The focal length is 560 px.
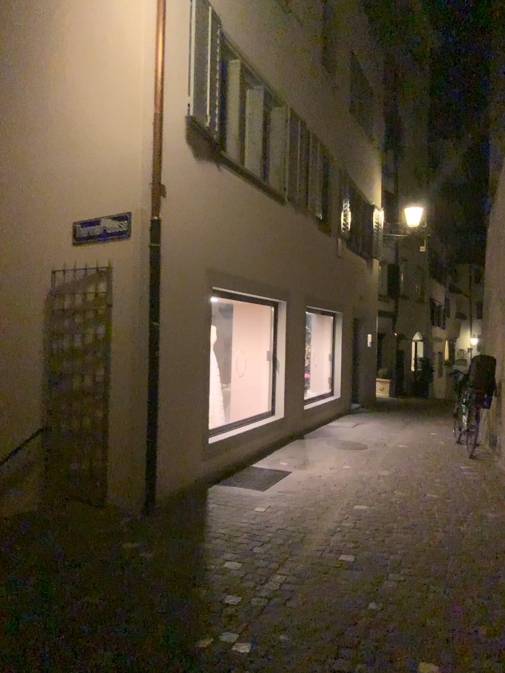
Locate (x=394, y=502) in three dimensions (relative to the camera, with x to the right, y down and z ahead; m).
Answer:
(1.27, 1.54, 4.98)

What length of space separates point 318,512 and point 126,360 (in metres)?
2.08

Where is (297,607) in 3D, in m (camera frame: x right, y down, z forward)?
(0.26, 1.59, 3.20)

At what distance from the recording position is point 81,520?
14.6 feet

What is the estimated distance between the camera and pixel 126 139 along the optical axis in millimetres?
4789

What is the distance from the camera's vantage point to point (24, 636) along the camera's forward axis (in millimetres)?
2803

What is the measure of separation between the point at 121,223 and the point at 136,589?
284 centimetres

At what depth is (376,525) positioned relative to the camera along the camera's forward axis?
446cm

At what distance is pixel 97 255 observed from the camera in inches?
187

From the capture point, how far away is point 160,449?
4.94 metres

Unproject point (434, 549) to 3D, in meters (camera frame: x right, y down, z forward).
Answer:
(1.30, 1.57, 3.99)

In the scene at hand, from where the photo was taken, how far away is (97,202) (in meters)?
4.75

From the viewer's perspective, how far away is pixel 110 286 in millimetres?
4746

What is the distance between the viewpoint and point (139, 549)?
155 inches

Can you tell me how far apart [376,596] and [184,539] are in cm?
151

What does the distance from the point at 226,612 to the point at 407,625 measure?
0.99 m
